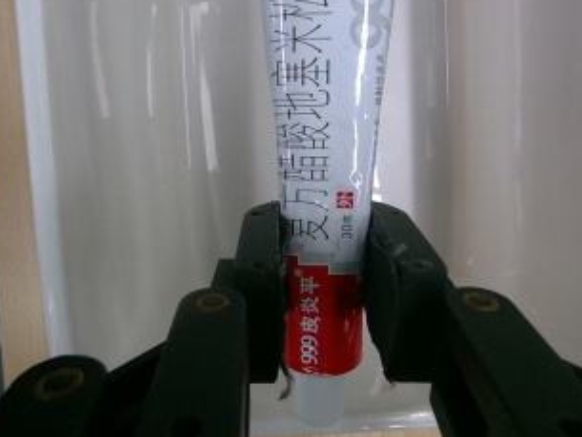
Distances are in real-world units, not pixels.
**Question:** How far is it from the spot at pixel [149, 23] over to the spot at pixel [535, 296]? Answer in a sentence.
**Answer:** It's about 273 millimetres.

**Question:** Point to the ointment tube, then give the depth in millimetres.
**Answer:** [325, 178], 88 millimetres

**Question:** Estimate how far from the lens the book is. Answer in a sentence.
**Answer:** I don't see any book in this image.

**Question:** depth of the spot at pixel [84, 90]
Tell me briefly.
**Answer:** 228 millimetres, roughly.

